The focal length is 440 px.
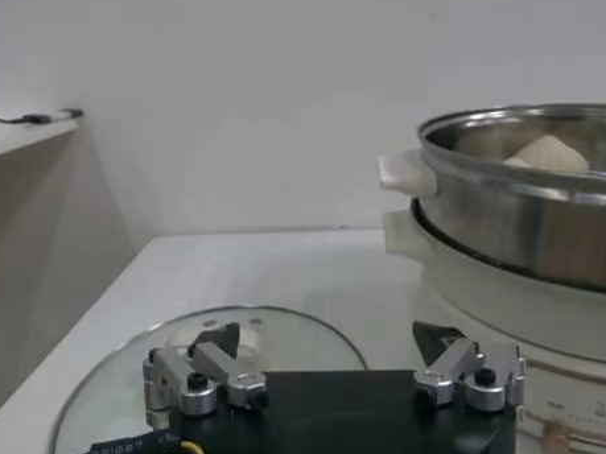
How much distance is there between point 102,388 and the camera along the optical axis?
0.419 metres

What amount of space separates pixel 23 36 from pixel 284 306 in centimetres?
55.9

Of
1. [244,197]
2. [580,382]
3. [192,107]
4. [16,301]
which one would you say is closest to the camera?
[580,382]

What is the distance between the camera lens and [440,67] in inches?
24.76

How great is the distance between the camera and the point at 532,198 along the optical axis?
270mm

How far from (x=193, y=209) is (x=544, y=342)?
57.0cm

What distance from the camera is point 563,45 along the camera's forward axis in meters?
0.602

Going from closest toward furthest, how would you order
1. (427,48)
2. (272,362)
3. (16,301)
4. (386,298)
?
(272,362) < (386,298) < (427,48) < (16,301)

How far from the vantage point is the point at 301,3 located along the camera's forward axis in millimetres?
607

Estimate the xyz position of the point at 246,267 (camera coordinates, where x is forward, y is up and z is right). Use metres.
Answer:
(0.631, -0.058, -0.083)

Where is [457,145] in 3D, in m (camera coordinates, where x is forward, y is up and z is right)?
(0.453, 0.085, 0.162)

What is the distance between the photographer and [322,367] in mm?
426

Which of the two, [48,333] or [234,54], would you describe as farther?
[48,333]

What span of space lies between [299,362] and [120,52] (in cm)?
52.1

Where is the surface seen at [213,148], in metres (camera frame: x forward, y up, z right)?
(0.693, 0.125, -0.143)

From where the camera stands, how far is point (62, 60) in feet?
2.139

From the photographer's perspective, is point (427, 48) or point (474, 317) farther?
point (427, 48)

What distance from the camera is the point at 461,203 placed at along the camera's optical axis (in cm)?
32.0

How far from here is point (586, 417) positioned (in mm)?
301

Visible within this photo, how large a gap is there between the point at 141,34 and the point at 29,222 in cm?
38.1

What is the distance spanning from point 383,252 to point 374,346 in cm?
21.8

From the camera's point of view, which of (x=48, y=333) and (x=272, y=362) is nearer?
(x=272, y=362)

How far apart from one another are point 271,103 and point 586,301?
51.0 centimetres
